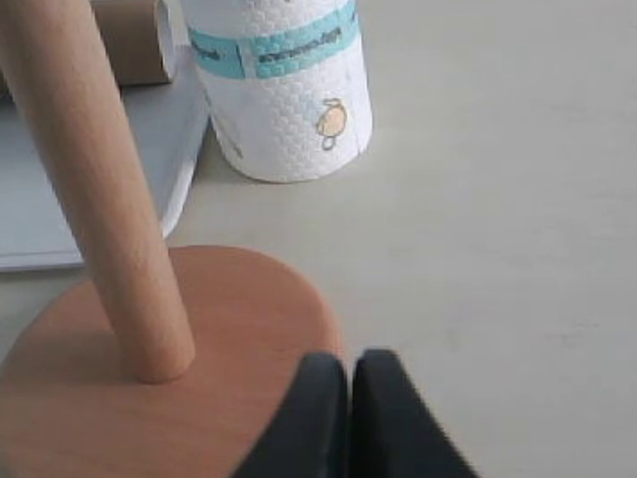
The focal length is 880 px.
Prompt: What's the depth of pixel (59, 287) in this frame? Answer in inches.
Response: 15.7 in

Prompt: depth of pixel (84, 224)
Answer in inches.
Response: 10.6 in

Prompt: Work out which of pixel (86, 249) and pixel (315, 163) is closer to the camera.
Response: pixel (86, 249)

Prompt: Would you say pixel (199, 457) lies more than 30 in from where the camera is?
Response: no

Prompt: Tell me the distance from the camera to pixel (290, 298). Answer in inches.
Response: 13.6 in

Prompt: quick q: pixel (110, 163) under 20 in from the cam?
Response: yes

Prompt: how far is it pixel (315, 163) to pixel (84, 224)
Answer in inches.
Response: 7.0 in

